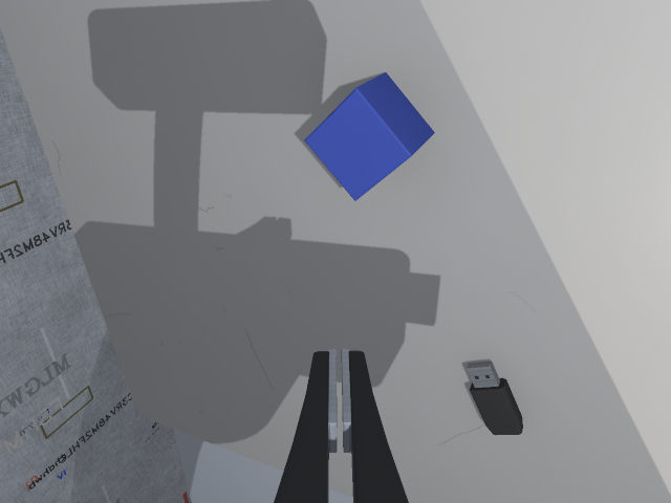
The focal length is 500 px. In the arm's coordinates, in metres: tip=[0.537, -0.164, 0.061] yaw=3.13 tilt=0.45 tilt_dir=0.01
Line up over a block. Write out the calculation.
Block: at (369, 135)
Spot straight below the gripper: (468, 168)
Gap right in the image: about -0.031 m
Gap up in the image: about 0.019 m
Image right, in the arm's axes = (cos(yaw), sin(yaw)) = (cos(3.13), sin(3.13)) = (-1.000, 0.012)
Image up, in the arm's axes = (-sin(yaw), cos(yaw)) = (-0.012, -1.000)
Move = gap right * image right + gap up * image up = -0.031 * (-1.000, 0.012) + 0.019 * (-0.012, -1.000) = (0.031, -0.019) m
Target = tip + move = (0.537, -0.164) + (0.031, -0.019) = (0.568, -0.183) m
Length of the move = sqrt(0.031^2 + (-0.019)^2) = 0.036 m
Lined up before the move (within 0.02 m)? 0.036 >= 0.02, so no
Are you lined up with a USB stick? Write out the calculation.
USB stick: at (494, 399)
Spot straight below the gripper: (468, 168)
Gap right in the image: about 0.027 m
Gap up in the image: about -0.111 m
Image right, in the arm's axes = (cos(yaw), sin(yaw)) = (cos(3.13), sin(3.13)) = (-1.000, 0.012)
Image up, in the arm's axes = (-sin(yaw), cos(yaw)) = (-0.012, -1.000)
Move = gap right * image right + gap up * image up = 0.027 * (-1.000, 0.012) + (-0.111) * (-0.012, -1.000) = (-0.026, 0.111) m
Target = tip + move = (0.537, -0.164) + (-0.026, 0.111) = (0.511, -0.053) m
Length of the move = sqrt((-0.026)^2 + 0.111^2) = 0.114 m
Lined up (within 0.02 m)? 0.114 >= 0.02, so no
